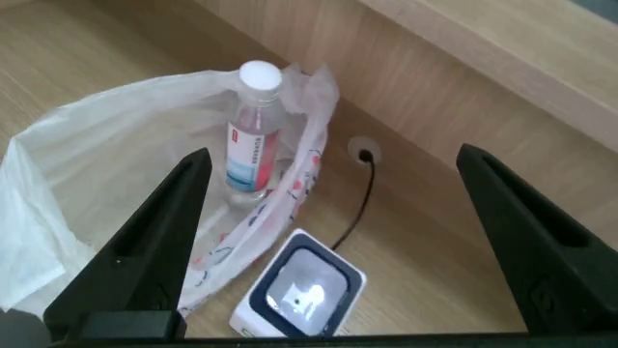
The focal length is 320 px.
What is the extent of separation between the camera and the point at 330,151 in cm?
49.8

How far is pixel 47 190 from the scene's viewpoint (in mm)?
297

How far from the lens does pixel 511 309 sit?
0.416m

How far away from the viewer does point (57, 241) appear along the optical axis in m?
0.278

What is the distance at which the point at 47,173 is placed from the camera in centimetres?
32.1

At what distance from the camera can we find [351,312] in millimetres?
374

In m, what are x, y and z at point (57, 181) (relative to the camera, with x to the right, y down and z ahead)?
(-0.265, 0.009, 0.329)

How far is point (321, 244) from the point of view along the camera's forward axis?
15.81 inches

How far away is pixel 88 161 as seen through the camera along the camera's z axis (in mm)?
346

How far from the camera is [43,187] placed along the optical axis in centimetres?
29.6
